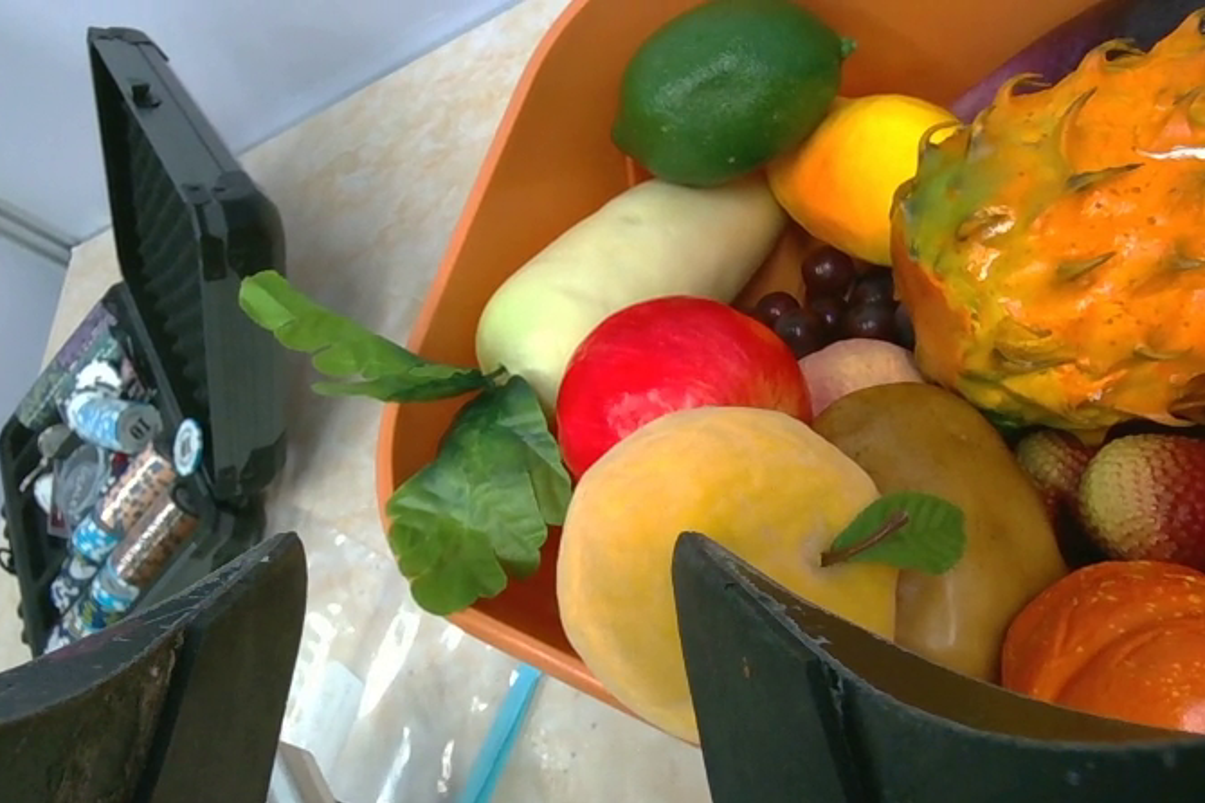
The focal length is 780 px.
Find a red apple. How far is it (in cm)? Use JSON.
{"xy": [676, 355], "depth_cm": 22.5}
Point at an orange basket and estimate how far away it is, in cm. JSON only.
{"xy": [932, 44], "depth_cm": 29.2}
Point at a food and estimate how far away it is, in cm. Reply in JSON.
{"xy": [1137, 643], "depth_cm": 14.4}
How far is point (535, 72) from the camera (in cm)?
30.6
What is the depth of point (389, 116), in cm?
65.6
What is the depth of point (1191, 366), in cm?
17.7
